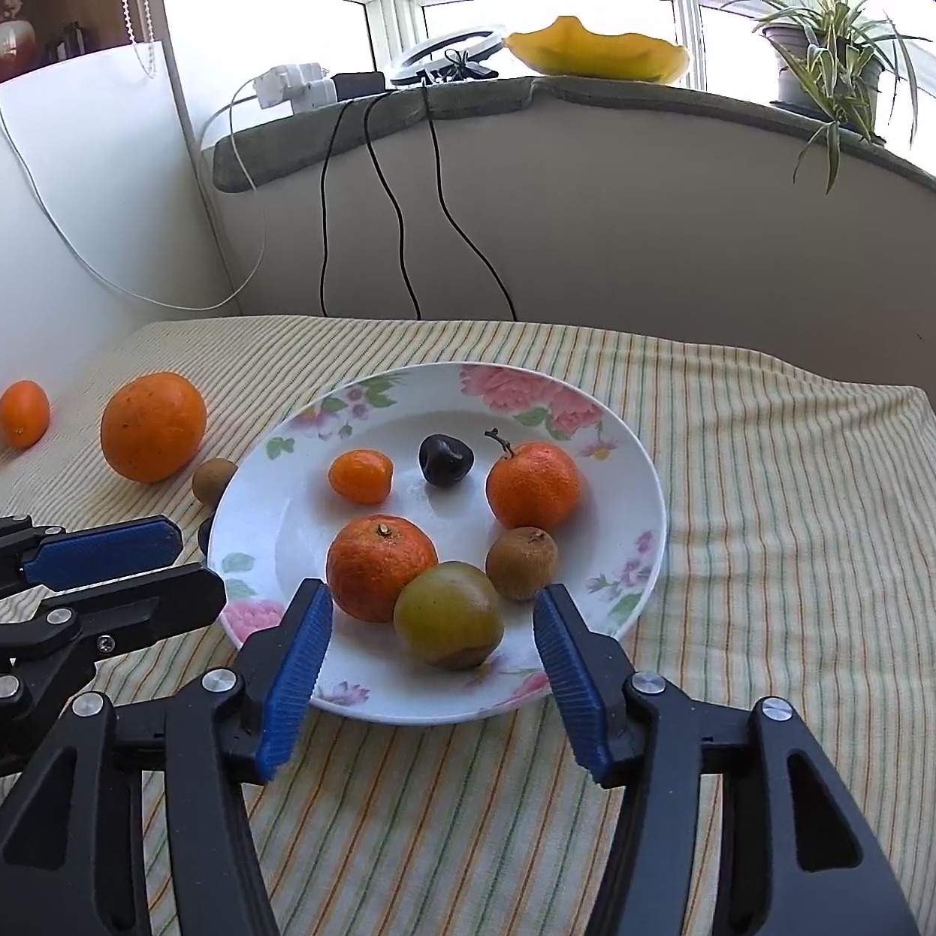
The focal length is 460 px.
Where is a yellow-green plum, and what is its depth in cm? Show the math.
Position in the image: (448, 616)
Endpoints: (408, 648), (494, 588)
Apparent size = sqrt((494 - 408)^2 + (648 - 588)^2) = 105 px
Actual size: about 3.2 cm
Distance from the camera = focal length * actual size / apparent size = 460 * 3.2 / 105 = 14.0 cm
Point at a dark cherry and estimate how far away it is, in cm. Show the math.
Position in the image: (445, 459)
Endpoints: (418, 451), (470, 472)
Apparent size = sqrt((470 - 418)^2 + (472 - 451)^2) = 56 px
Actual size: about 2.5 cm
Distance from the camera = focal length * actual size / apparent size = 460 * 2.5 / 56 = 20.5 cm
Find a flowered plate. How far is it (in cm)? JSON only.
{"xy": [640, 473], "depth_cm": 16.3}
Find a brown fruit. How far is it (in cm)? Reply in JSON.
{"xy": [521, 564], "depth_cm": 15.1}
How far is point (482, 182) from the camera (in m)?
0.381
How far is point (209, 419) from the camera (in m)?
0.292
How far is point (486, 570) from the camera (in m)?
0.160
